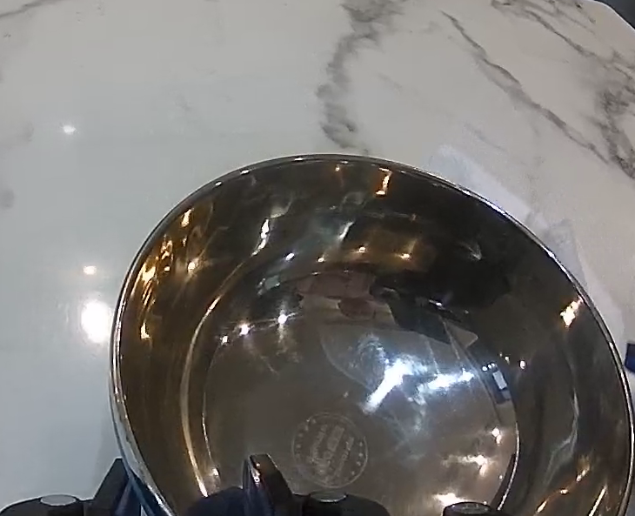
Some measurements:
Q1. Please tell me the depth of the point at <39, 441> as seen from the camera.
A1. About 17.9 centimetres.

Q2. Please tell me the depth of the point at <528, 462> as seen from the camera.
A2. About 16.0 centimetres.

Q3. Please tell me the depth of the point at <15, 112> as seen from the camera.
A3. About 27.3 centimetres.

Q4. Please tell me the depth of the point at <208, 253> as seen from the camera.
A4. About 16.0 centimetres.

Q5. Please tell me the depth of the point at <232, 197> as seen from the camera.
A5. About 16.2 centimetres.

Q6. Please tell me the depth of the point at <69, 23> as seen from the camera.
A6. About 33.2 centimetres.

